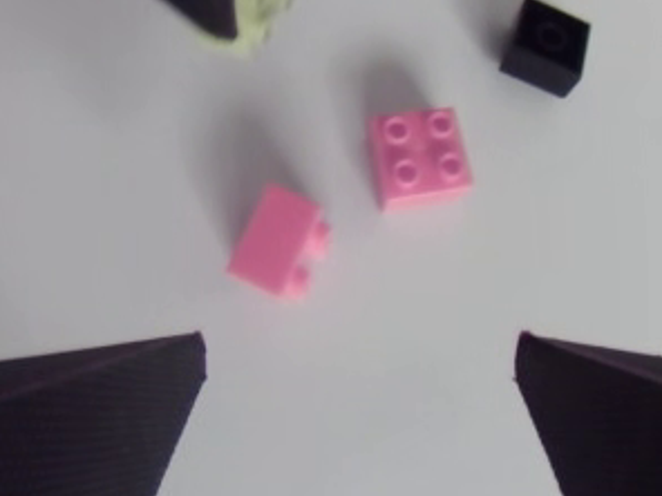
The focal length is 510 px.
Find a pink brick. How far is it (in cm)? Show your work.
Location: (414, 139)
Edges: (374, 164), (465, 149)
Apparent size = √((465 - 374)² + (164 - 149)²) = 92 px
True size ≈ 3.3 cm
Distance = focal length · true size / apparent size = 510 · 3.3 / 92 = 18.3 cm
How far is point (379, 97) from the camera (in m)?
0.202
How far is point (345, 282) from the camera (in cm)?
18.3
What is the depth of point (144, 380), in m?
0.077
